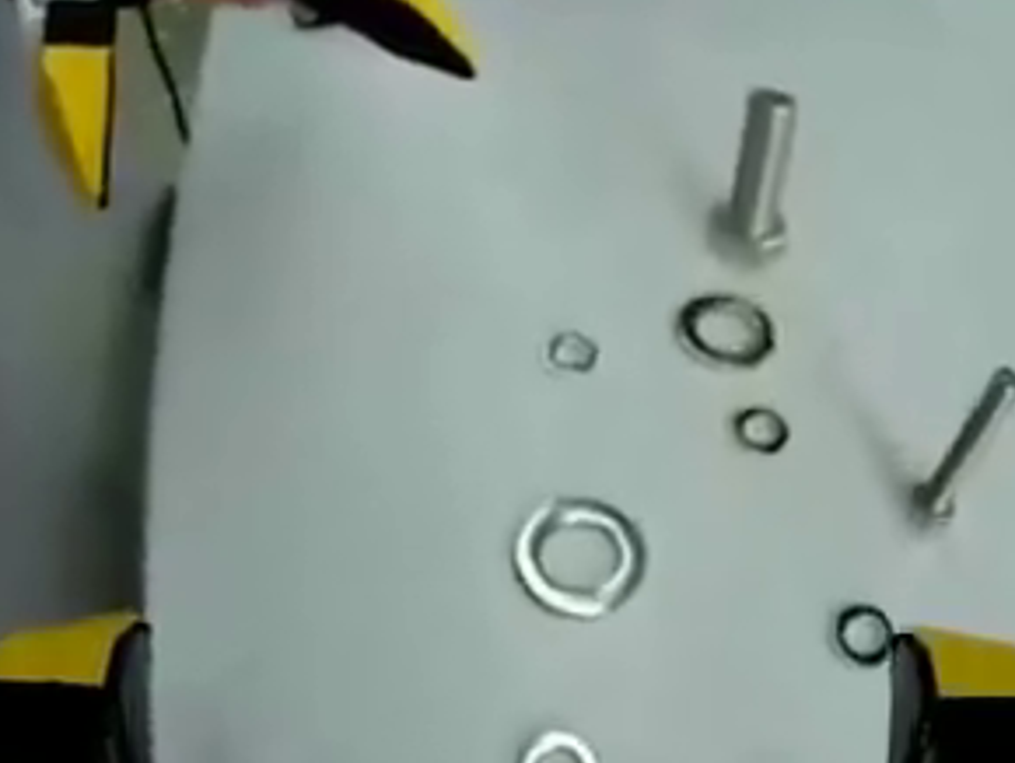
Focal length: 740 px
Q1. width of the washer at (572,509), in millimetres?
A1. 34 mm

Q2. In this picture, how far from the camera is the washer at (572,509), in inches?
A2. 8.1 in

